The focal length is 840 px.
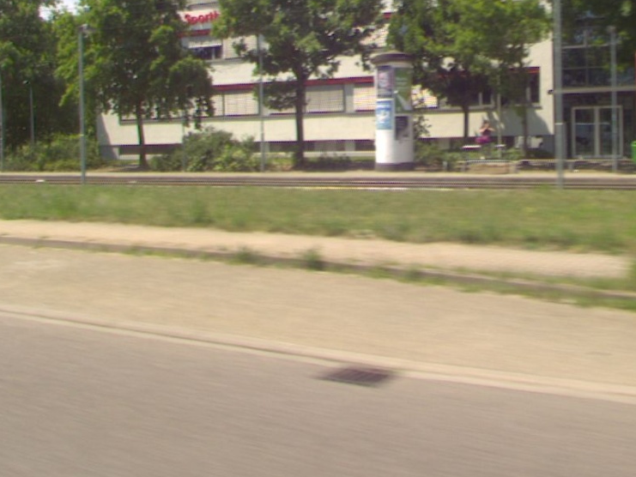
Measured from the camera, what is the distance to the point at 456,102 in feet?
127

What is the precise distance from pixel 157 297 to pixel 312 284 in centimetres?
163

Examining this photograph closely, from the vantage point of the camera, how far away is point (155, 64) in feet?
119

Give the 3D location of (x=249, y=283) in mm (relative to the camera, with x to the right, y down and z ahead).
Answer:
(-741, 464, 9412)

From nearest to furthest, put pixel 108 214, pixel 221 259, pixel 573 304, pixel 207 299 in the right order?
1. pixel 573 304
2. pixel 207 299
3. pixel 221 259
4. pixel 108 214

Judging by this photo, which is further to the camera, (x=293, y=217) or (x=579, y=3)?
(x=579, y=3)

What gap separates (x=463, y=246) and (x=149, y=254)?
4250 mm

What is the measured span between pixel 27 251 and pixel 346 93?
34.1 m

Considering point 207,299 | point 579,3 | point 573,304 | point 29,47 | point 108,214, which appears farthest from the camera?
point 29,47

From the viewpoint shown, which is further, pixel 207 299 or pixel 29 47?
pixel 29 47

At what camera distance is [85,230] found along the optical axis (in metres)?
13.9

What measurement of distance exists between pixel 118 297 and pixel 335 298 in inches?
90.6

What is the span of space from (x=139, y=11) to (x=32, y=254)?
27421 millimetres

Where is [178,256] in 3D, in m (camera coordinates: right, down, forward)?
(-1.85, 0.20, 11.38)

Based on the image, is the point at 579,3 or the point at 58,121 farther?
the point at 58,121

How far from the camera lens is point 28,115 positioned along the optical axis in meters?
50.3

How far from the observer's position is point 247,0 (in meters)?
32.4

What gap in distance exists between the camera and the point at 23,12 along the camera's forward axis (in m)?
41.7

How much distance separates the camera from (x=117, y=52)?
36545mm

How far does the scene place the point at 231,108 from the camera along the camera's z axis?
160 ft

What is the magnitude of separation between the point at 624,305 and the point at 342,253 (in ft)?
12.7

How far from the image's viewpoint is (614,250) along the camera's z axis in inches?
384

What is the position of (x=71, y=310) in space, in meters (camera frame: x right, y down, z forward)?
(-2.38, 0.65, 8.44)
